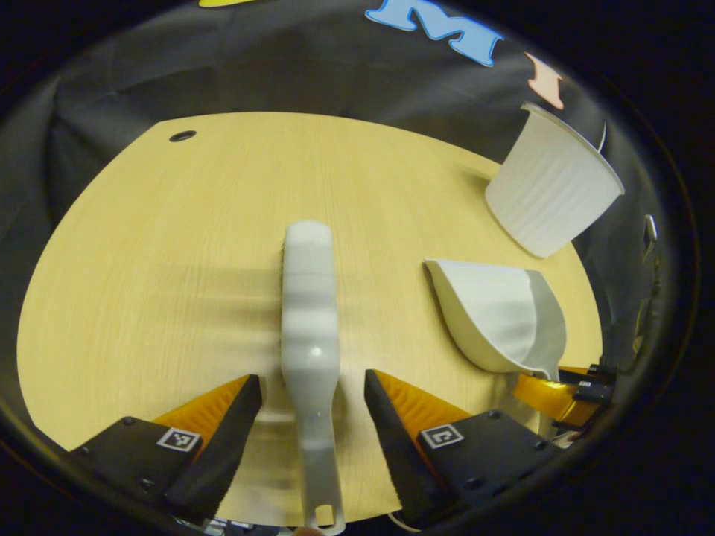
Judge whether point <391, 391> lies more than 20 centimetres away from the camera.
nope
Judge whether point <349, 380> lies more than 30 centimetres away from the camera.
nope
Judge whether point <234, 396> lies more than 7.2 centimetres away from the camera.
yep
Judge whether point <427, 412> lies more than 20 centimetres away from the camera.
nope
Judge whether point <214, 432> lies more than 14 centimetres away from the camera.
nope
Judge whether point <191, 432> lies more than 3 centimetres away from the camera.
yep
